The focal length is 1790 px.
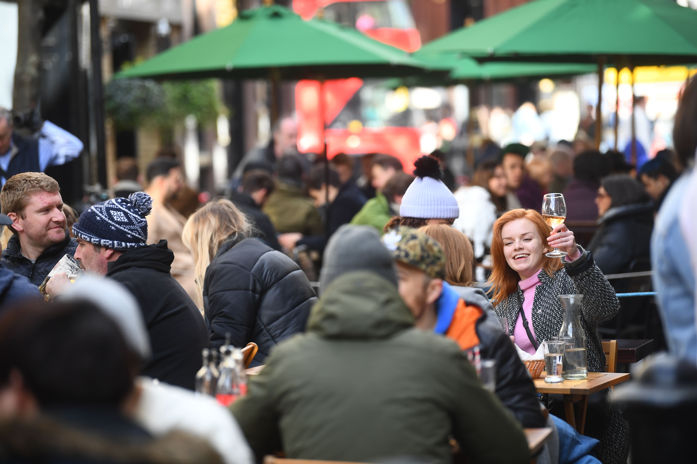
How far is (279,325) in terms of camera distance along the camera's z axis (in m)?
9.77

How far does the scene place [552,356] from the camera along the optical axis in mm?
8523

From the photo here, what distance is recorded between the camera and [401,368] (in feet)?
17.5

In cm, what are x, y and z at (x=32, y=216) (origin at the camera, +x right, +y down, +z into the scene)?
(-182, -9, 1031)

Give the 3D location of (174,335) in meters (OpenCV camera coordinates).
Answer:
(-0.79, 0.47, 8.16)

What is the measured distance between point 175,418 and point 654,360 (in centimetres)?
134

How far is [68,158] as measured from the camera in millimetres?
15180

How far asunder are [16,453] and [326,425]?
1.54 metres

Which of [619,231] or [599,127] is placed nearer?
[619,231]

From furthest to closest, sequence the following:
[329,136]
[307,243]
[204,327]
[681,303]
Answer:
[329,136] → [307,243] → [204,327] → [681,303]

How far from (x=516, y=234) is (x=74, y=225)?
245 cm

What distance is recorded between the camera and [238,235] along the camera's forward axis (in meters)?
10.3

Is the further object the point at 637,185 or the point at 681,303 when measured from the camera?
the point at 637,185

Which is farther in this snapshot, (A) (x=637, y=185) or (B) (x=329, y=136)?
(B) (x=329, y=136)

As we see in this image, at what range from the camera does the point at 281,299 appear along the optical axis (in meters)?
9.80

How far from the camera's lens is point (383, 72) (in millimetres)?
21000

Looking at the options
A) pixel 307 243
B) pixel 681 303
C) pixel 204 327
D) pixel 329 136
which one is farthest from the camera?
pixel 329 136

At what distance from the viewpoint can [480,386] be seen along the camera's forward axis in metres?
5.61

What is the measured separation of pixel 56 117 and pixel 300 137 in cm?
2500

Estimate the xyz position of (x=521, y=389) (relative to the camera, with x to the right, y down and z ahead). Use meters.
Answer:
(0.65, 0.59, 6.74)

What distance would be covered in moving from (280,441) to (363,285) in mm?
945

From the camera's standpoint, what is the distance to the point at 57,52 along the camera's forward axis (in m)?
18.3

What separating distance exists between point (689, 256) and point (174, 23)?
3226 cm
